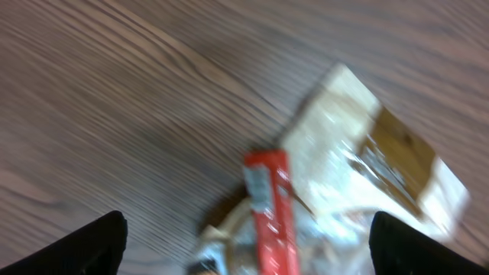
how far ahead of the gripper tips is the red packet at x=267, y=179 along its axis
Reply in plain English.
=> Along the gripper's pointing direction, the red packet lies ahead of the fingertips by 0.081 m.
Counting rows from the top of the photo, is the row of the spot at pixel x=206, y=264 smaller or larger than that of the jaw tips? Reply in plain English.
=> The row number is larger for the spot at pixel x=206, y=264.
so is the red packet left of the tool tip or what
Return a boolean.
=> False
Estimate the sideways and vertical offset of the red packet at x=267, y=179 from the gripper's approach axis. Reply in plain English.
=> The sideways and vertical offset from the gripper's axis to the red packet at x=267, y=179 is 0.017 m to the right and 0.036 m down.
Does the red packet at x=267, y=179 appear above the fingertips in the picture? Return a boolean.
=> True.
